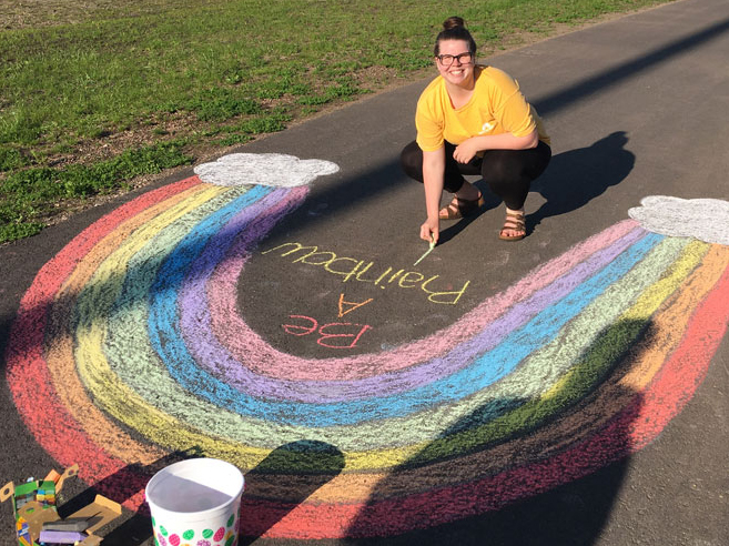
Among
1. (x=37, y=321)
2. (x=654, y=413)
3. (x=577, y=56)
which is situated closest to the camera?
(x=654, y=413)

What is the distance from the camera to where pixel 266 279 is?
4432 millimetres

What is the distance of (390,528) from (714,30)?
41.5ft

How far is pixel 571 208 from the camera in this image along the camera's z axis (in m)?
5.48

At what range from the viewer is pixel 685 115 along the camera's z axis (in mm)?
7777

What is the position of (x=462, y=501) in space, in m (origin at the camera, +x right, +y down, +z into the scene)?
(0.36, 0.84, 2.77)

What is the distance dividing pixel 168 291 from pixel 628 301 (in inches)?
102

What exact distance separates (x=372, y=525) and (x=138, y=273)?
96.6 inches

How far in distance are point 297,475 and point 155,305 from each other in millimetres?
1647

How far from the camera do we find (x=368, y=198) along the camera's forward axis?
5.62m

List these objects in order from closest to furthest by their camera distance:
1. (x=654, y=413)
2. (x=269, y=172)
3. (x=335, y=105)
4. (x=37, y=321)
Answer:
(x=654, y=413), (x=37, y=321), (x=269, y=172), (x=335, y=105)

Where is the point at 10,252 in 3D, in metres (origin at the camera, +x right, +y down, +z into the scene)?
(-2.16, -0.12, 4.73)

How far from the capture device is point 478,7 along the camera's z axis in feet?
46.9

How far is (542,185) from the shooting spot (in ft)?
19.3

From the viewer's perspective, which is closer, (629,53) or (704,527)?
(704,527)

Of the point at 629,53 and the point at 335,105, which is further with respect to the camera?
the point at 629,53

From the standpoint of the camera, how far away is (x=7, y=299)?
13.8 ft

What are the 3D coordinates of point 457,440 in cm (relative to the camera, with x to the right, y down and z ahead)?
(38, 69, 311)

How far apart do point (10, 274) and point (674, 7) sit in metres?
14.6

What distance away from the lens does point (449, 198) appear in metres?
5.64

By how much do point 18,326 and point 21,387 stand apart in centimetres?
61

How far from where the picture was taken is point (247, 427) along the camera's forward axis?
319 cm

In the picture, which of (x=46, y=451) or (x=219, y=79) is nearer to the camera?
(x=46, y=451)
